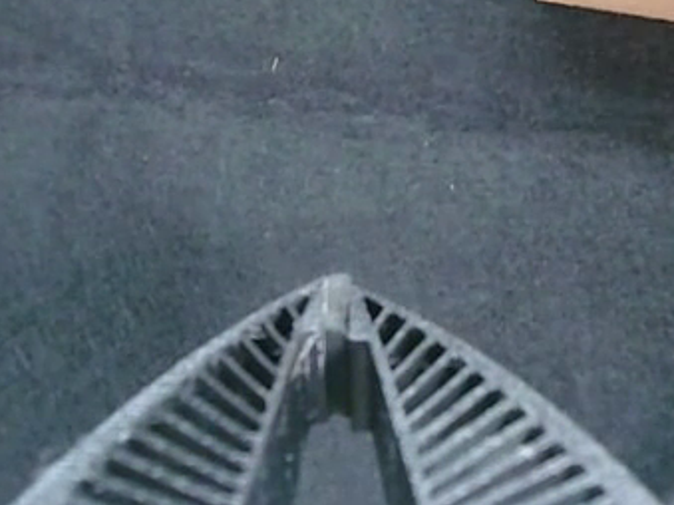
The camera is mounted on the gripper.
**Question:** distance from camera to pixel (82, 466)?
(A) 50 millimetres
(B) 94 millimetres
**Answer:** (B)

**Question:** pixel (191, 396) further than 50 millimetres from cam
(A) Yes
(B) No
**Answer:** (A)

**Question:** For the log: distance between pixel (663, 470) and pixel (474, 144)?
(A) 243 millimetres
(B) 168 millimetres
(C) 80 millimetres
(D) 116 millimetres
**Answer:** (C)

**Question:** How far is pixel (168, 68) located from pixel (118, 187)?
(A) 32 millimetres
(B) 53 millimetres
**Answer:** (A)

